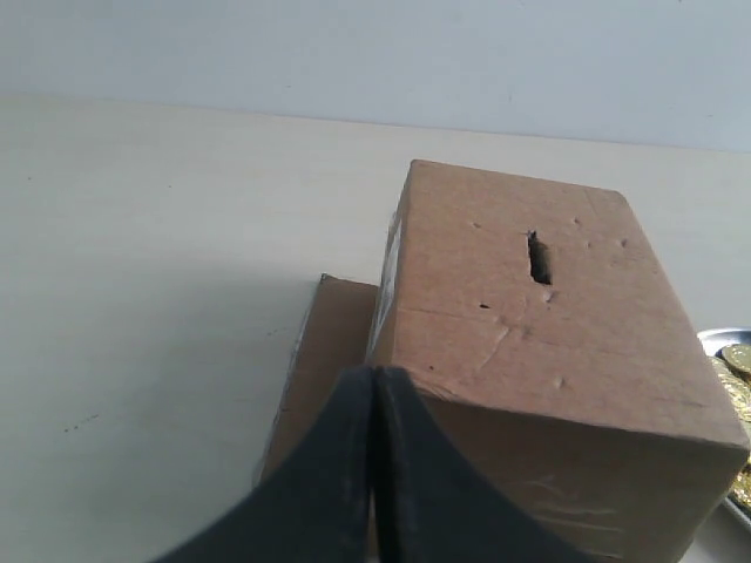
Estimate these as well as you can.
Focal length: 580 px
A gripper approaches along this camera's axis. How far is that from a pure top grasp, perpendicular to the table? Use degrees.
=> 52 degrees
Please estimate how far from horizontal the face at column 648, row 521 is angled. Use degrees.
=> 88 degrees
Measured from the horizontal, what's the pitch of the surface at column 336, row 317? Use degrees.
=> 1 degree
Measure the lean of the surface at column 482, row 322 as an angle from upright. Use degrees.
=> 89 degrees
